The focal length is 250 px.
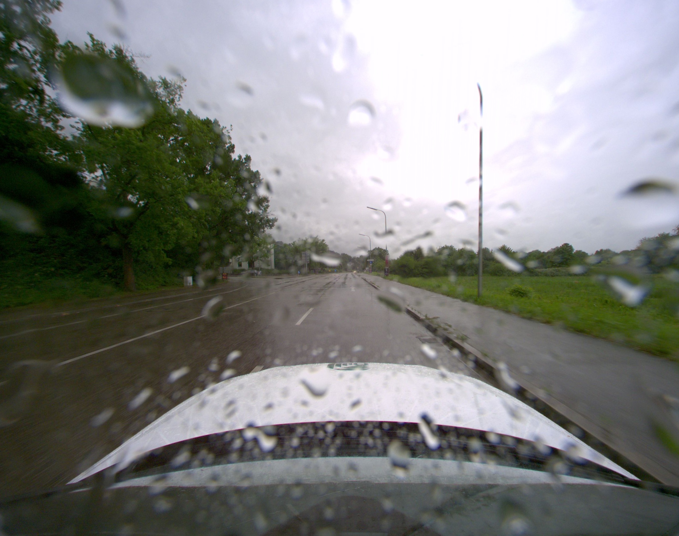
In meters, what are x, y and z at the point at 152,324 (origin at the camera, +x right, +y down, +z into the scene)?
(-5.55, 1.65, 7.34)

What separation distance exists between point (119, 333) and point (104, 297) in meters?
12.6

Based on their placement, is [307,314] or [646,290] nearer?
[307,314]

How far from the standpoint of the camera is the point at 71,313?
34.7 ft

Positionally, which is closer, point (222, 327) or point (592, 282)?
point (222, 327)

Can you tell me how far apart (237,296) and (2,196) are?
658 inches

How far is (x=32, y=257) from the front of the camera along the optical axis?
548 inches

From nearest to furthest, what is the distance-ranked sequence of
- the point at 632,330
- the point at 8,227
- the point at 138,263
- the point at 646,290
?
the point at 632,330 → the point at 8,227 → the point at 138,263 → the point at 646,290

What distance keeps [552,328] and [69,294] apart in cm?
2061

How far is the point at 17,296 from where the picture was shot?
11270 mm

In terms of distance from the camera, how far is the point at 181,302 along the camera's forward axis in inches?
491

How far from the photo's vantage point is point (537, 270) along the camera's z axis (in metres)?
75.7

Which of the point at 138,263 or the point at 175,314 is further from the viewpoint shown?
the point at 138,263

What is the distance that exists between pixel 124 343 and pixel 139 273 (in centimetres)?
1885

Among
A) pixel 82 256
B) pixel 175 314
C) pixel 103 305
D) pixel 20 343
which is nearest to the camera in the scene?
pixel 20 343

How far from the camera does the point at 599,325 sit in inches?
186

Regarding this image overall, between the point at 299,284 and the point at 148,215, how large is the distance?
13103 mm

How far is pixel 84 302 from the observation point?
1330cm

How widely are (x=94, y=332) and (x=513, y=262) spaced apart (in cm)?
9374

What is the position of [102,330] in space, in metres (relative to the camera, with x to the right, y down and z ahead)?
(-6.32, 1.65, 6.63)

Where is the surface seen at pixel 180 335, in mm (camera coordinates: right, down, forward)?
(-3892, 1609, 6023)

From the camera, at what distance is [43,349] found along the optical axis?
511 cm

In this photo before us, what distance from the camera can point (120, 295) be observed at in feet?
53.5
